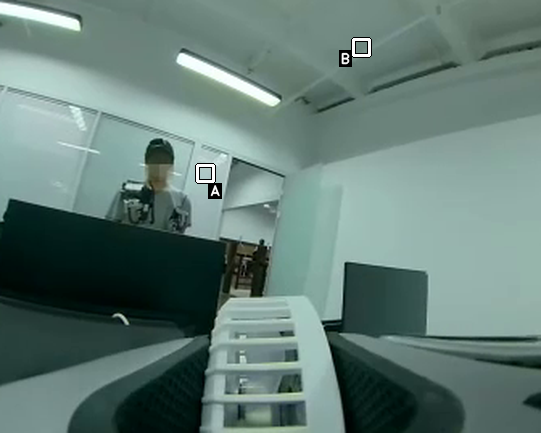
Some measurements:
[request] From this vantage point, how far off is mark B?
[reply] 2.39 m
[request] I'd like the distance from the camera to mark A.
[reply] 2.86 m
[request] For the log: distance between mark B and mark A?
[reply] 2.37 m
